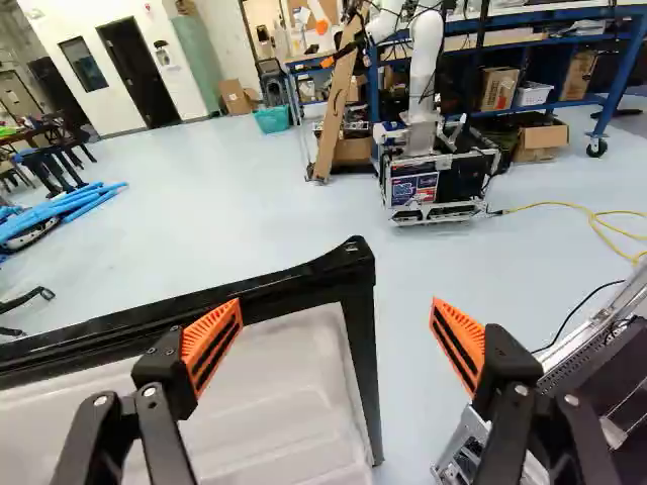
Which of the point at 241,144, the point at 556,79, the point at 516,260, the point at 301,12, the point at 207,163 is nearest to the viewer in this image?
the point at 516,260

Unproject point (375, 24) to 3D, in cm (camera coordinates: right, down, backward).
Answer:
(18.2, -99.2, -103.1)

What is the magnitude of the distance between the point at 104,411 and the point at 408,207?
1.456m

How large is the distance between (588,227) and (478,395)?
179.4 centimetres

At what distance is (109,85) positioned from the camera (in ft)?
16.834

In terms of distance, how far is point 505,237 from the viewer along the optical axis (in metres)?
1.332

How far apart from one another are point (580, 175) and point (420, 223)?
131.0 centimetres

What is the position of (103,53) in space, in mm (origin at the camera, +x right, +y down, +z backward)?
(-4786, -4154, -4770)

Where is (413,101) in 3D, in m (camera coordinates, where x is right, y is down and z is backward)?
(0.412, -0.775, -1.229)

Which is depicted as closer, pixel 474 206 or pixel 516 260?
pixel 516 260

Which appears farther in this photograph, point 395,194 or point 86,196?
point 86,196

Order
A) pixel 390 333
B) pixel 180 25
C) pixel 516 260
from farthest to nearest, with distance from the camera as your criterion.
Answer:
pixel 180 25 → pixel 516 260 → pixel 390 333

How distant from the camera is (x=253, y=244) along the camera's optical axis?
5.229 feet

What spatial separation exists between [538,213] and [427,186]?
2.462 ft

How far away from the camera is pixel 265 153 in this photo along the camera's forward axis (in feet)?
10.207

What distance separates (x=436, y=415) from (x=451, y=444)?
36.0 centimetres

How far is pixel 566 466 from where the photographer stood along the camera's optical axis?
0.273ft

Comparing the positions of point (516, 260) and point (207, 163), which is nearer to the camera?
point (516, 260)

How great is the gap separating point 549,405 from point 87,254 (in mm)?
2582

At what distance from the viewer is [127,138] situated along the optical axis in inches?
208.21

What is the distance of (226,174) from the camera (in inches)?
106.03

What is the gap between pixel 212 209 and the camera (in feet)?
6.760

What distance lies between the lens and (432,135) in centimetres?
132.5
